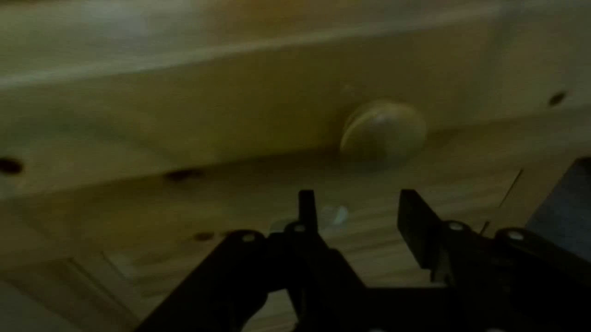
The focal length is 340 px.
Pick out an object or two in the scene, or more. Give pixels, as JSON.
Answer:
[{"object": "round wooden knob", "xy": [385, 131]}]

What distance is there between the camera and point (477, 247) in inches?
4.40

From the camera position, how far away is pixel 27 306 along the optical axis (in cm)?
38.9

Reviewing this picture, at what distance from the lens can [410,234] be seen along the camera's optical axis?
0.156 metres

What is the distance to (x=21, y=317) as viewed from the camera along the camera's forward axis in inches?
16.06

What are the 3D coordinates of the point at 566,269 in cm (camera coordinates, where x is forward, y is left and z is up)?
(10.1, -8.0, -3.0)

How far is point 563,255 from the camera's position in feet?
0.356

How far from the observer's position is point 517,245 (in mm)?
114

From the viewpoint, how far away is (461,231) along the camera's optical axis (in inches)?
4.90

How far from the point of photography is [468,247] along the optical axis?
4.32 inches
